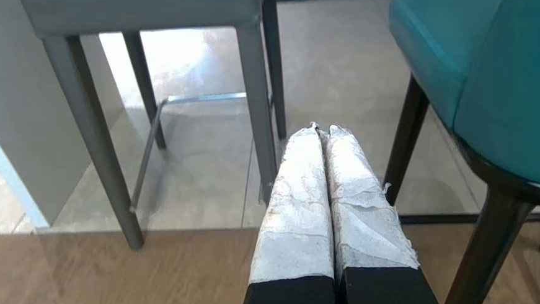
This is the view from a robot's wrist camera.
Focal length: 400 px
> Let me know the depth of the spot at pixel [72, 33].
68.9 cm
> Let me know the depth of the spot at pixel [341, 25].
206.1 cm
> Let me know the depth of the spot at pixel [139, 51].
113.6 cm
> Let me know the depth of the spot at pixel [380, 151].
124.7 cm
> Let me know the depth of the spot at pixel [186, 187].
117.9 cm
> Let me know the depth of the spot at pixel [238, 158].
126.6 cm
